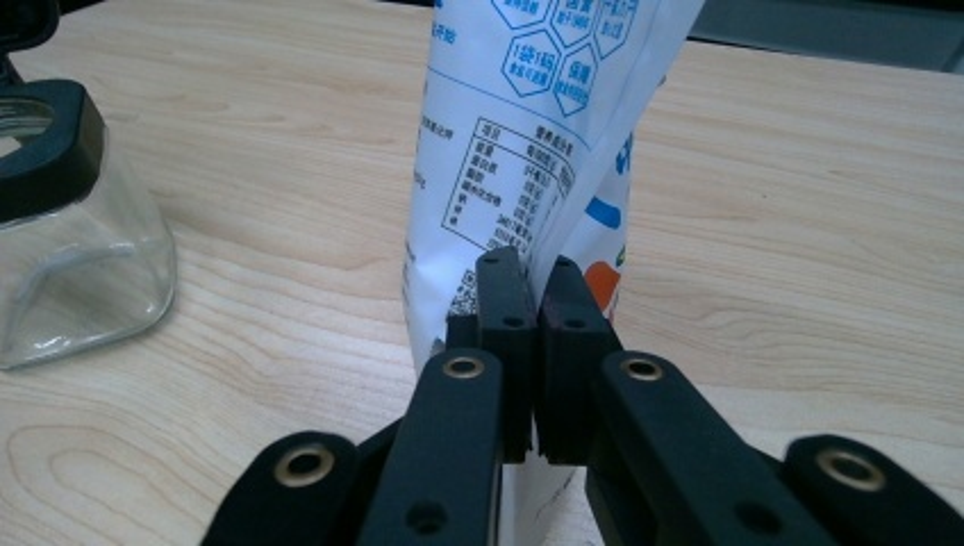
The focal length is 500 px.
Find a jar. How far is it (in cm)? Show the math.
Position in the image: (62, 287)
Edge pixels: (87, 94), (87, 346)
Span in the image = 346 - 94 = 252 px
True span ≈ 10.0 cm
Distance from the camera = focal length × true span / span in the image = 500 × 10.0 / 252 = 19.8 cm
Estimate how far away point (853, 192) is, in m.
0.267
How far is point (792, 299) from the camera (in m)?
0.215
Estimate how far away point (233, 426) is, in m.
0.176
